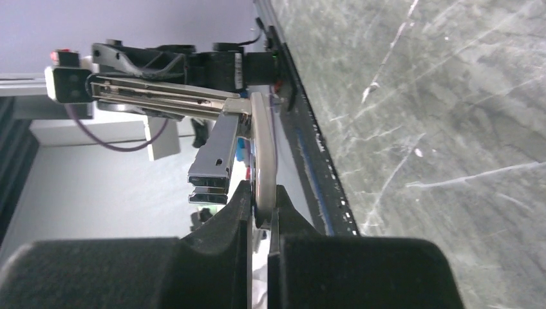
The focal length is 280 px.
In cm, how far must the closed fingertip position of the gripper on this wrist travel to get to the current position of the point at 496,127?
13.3

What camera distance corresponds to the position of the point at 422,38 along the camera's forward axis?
0.659ft

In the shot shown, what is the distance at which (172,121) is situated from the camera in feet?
3.812

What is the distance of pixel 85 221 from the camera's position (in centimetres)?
277.1

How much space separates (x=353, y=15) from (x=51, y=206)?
3.507 meters

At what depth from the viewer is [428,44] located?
195 mm

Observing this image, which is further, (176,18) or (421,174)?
(176,18)

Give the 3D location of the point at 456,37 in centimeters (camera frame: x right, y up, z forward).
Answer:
(11.2, 7.3, 17.3)

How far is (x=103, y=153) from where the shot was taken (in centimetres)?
306.6

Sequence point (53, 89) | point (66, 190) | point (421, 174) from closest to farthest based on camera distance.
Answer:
point (421, 174) → point (53, 89) → point (66, 190)

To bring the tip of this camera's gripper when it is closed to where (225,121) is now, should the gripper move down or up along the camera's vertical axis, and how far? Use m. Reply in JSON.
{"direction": "up", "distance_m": 0.041}

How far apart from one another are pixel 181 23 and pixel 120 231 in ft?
8.859

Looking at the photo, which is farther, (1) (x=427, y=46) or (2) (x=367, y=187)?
(2) (x=367, y=187)

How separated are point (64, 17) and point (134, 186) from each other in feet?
8.642

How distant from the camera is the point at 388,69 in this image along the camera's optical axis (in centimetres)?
24.0

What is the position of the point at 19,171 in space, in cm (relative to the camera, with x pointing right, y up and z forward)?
(-268.2, -19.1, 286.7)

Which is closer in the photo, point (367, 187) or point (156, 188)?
point (367, 187)

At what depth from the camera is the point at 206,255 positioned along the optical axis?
4.2 cm

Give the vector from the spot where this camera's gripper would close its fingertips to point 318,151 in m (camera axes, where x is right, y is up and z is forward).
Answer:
(0.064, 0.021, 0.258)

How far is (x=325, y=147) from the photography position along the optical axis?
384 millimetres

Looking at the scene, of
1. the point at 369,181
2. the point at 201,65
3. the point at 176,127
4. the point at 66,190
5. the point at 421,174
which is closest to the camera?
the point at 421,174

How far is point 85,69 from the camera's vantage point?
12.93 inches

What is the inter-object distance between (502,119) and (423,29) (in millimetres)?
86

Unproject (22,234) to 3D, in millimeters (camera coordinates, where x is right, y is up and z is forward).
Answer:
(-2452, -777, 2657)

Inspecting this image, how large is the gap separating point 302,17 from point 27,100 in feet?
2.962

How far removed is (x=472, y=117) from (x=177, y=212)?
309.5cm

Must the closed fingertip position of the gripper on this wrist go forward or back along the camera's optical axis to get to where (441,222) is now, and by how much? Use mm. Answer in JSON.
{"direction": "forward", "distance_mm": 50}
